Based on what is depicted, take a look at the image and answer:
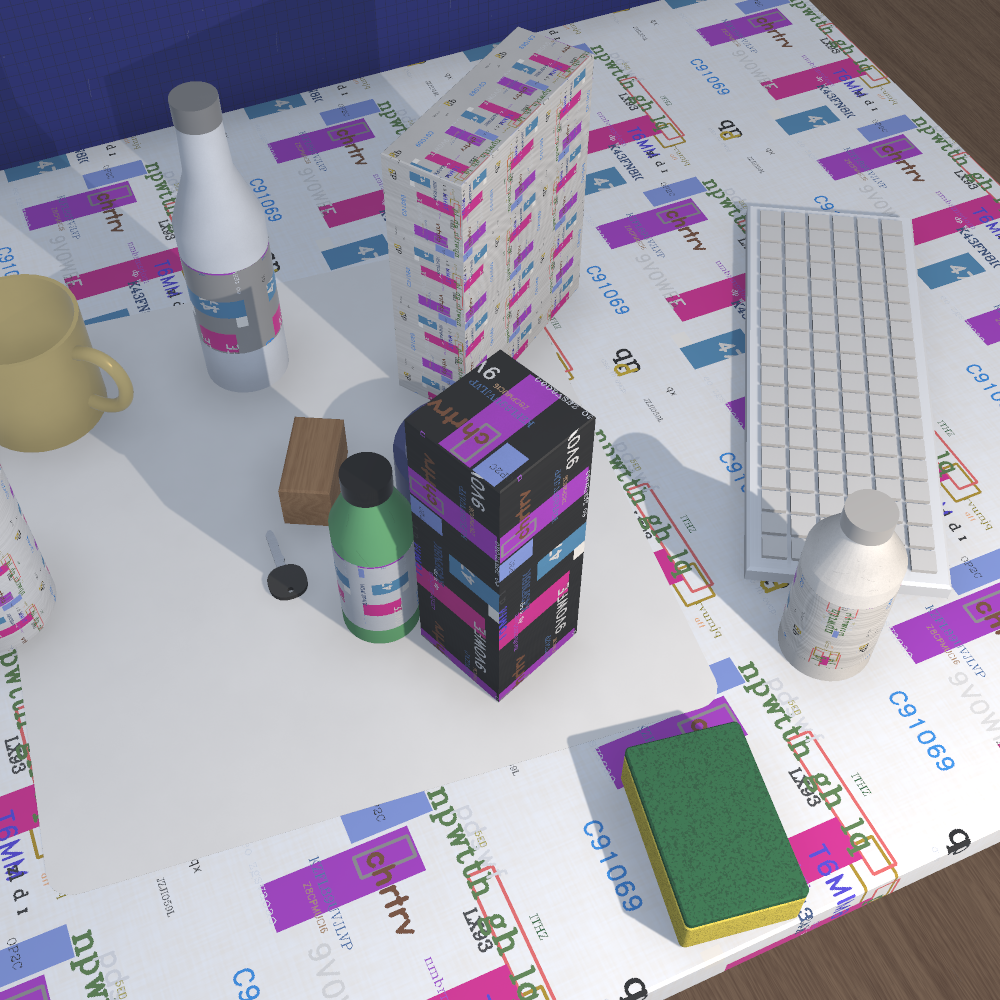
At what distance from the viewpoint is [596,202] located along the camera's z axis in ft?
3.647

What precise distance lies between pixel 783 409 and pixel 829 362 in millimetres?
60

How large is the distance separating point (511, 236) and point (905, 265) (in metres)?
0.336

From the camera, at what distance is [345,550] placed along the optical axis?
0.780 m

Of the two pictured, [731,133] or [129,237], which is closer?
[129,237]

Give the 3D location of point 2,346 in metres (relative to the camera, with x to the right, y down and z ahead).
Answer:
(-0.355, -0.109, 0.969)

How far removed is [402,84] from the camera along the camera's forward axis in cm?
120.9

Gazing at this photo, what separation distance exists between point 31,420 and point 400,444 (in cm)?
25.5

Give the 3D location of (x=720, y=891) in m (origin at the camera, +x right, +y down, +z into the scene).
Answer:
(0.116, 0.207, 0.718)

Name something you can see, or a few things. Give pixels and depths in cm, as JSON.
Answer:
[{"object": "sponge", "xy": [712, 834], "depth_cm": 73.7}, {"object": "keyboard", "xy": [836, 388], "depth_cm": 96.3}]

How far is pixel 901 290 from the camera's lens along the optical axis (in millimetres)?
1025

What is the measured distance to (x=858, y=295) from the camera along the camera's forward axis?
3.351 feet

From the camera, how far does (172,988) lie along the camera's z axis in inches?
28.38

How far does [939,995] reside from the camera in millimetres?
1597

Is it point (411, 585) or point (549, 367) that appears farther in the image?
point (549, 367)

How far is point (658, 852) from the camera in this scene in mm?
739

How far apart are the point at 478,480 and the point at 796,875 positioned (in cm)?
27.4

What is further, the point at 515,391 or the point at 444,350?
the point at 444,350
